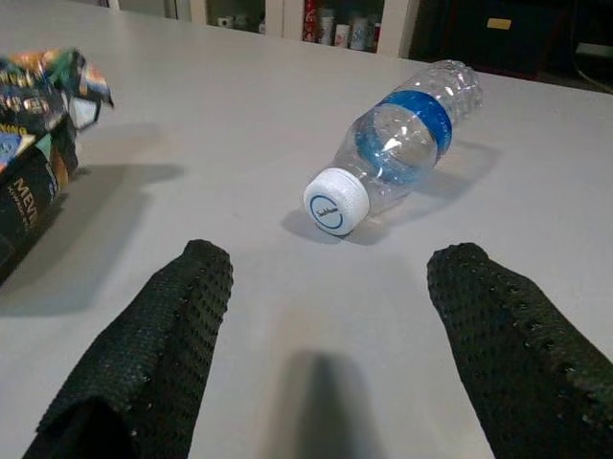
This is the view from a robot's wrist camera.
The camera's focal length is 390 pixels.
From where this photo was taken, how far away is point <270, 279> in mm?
Along the camera's viewing axis, point <270, 279> is 174 mm out.
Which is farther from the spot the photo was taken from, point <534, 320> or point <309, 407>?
Out of point <534, 320> and point <309, 407>, the one further from the camera is point <309, 407>.
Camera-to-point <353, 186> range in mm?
From the lens, point <353, 186> is about 192 mm away.
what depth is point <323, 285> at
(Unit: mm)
The distance between the lens and point <323, 285> is 173 mm.
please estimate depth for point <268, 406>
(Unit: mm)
The distance between the camera and point <268, 406> comes out to 125 mm.
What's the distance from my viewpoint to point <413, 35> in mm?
The z-distance from the camera to point <413, 35> is 1051 mm.
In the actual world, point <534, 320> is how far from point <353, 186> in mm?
Point <534, 320> and point <353, 186> are 132 mm apart.
